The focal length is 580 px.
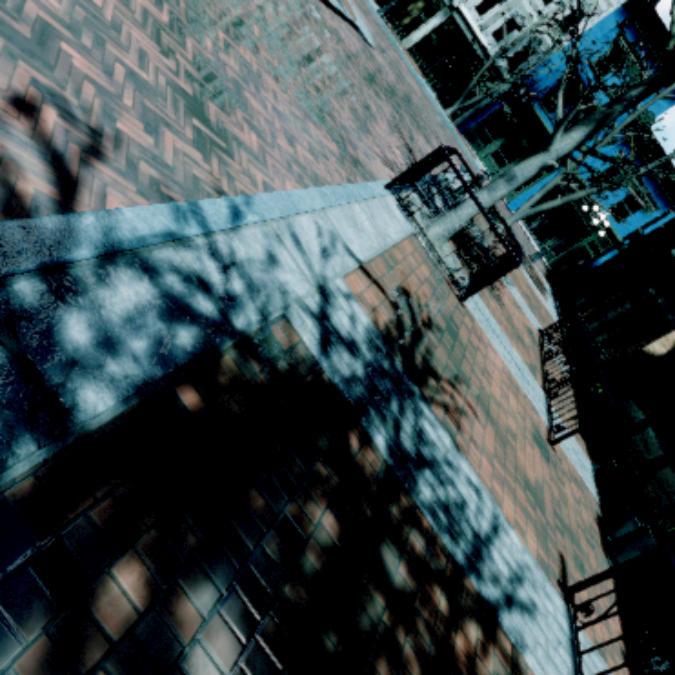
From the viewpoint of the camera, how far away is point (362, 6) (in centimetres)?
2391

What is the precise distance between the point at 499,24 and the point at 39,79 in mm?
30929

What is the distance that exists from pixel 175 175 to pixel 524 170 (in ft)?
19.8

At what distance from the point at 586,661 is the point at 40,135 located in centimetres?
561

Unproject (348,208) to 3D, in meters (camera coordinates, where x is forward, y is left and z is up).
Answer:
(6.31, -0.14, 1.44)

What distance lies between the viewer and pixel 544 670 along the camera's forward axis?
4.29m

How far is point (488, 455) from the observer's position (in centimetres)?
585

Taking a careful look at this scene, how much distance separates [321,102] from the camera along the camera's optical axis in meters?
8.50

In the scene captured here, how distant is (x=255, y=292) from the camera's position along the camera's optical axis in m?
3.77

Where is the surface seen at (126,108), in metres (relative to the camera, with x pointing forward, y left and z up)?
(3.96, 1.39, 1.55)

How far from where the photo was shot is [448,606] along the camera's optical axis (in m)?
3.73

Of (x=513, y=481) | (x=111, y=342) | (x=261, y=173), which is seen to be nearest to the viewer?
(x=111, y=342)

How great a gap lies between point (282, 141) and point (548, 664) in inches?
209

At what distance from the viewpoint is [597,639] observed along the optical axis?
5.62 meters

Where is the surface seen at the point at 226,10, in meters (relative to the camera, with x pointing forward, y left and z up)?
(7.04, 1.35, 4.05)

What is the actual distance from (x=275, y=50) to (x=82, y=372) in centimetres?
693

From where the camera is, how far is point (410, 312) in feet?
20.5

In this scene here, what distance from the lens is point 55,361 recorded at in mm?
2332

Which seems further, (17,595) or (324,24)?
(324,24)

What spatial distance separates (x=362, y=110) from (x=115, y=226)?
29.6 feet

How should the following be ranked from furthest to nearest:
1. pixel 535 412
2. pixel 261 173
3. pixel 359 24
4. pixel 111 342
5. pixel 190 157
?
pixel 359 24
pixel 535 412
pixel 261 173
pixel 190 157
pixel 111 342

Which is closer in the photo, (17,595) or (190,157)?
(17,595)
